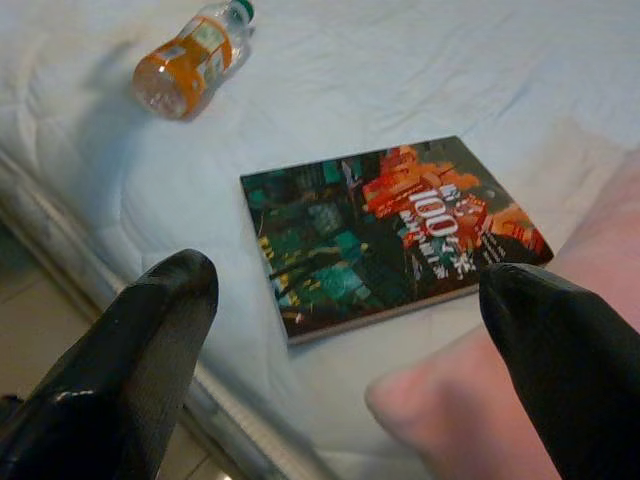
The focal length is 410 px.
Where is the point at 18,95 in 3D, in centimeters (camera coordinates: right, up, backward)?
(-30.0, 14.2, -40.1)

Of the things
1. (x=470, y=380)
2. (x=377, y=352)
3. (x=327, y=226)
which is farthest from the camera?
(x=327, y=226)

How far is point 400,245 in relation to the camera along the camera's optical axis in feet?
0.957

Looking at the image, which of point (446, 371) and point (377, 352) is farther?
point (377, 352)

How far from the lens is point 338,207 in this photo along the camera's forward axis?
0.310 meters

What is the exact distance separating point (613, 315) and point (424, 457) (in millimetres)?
100

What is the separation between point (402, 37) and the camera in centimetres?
49.3

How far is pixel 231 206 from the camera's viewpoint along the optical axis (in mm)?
317

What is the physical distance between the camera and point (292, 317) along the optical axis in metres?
0.254

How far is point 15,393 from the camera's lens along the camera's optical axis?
74.4cm

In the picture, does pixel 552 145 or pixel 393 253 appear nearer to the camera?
pixel 393 253

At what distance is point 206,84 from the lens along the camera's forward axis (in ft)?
1.221

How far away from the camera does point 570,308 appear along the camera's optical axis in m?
0.071

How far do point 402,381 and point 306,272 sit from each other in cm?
12.5

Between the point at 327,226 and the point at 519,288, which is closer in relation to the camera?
the point at 519,288

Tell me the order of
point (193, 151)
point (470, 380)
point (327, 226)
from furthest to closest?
point (193, 151) > point (327, 226) > point (470, 380)

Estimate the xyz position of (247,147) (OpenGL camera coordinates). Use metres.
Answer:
(-0.064, 0.079, -0.353)

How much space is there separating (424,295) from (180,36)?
12.35 inches

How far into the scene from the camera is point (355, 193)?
0.320 meters

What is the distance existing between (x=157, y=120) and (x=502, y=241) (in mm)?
310

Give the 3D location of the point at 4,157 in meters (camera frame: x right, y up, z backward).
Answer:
(-0.327, 0.084, -0.418)

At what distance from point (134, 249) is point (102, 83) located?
184 millimetres

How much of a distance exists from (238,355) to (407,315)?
0.382ft
